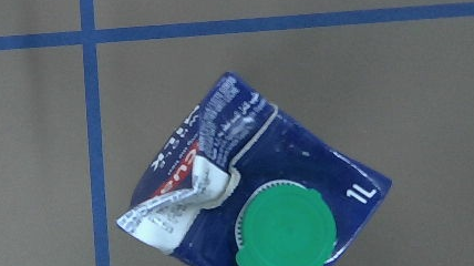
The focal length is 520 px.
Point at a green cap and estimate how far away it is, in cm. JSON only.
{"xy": [289, 229], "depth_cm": 16.9}
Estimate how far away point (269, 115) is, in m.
0.169
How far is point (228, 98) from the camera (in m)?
0.168
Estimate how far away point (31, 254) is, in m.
0.366
